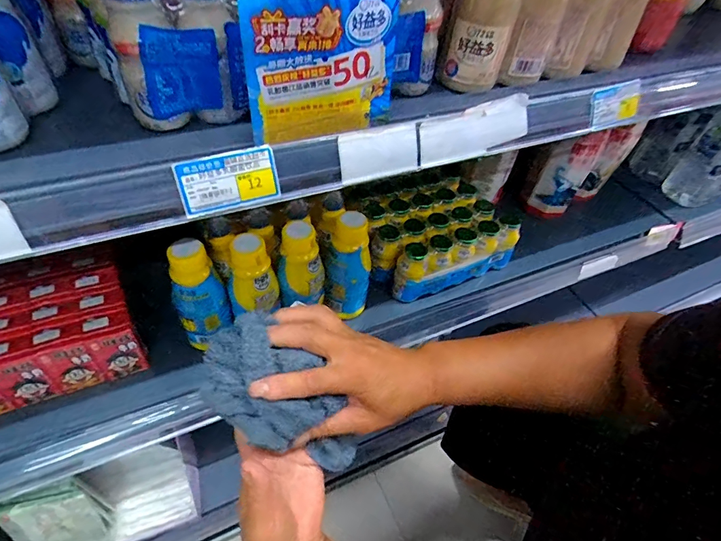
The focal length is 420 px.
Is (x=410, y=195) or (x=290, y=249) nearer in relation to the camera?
(x=290, y=249)

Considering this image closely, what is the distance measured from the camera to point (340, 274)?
542 millimetres

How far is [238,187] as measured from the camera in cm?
31.5

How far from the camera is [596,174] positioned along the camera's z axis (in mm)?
770

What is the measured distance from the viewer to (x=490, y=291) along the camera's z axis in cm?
68.7

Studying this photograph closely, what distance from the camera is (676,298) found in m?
1.246

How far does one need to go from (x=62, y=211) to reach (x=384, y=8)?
0.258 metres

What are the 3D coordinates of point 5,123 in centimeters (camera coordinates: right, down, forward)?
(-23.9, -9.9, 27.2)

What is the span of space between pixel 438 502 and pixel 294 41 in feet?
3.009

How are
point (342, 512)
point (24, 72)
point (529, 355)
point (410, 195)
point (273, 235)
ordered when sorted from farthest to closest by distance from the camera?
point (342, 512), point (410, 195), point (273, 235), point (529, 355), point (24, 72)

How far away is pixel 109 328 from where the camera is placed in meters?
0.475

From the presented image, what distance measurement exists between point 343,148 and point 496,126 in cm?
15.6

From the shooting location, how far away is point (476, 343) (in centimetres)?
41.4

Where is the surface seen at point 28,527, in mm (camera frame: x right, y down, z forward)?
(-455, 351, 560)

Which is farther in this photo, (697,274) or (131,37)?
(697,274)

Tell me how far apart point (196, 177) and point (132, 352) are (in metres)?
0.305

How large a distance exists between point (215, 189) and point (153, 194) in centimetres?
4.4

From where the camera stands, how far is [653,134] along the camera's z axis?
83.3 centimetres

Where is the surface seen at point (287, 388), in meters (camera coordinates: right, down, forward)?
(-0.056, 0.089, 0.316)

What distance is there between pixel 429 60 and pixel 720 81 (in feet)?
1.362

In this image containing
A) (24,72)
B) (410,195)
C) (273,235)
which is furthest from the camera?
(410,195)

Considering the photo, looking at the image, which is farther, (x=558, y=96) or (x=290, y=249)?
(x=290, y=249)

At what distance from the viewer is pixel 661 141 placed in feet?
2.731
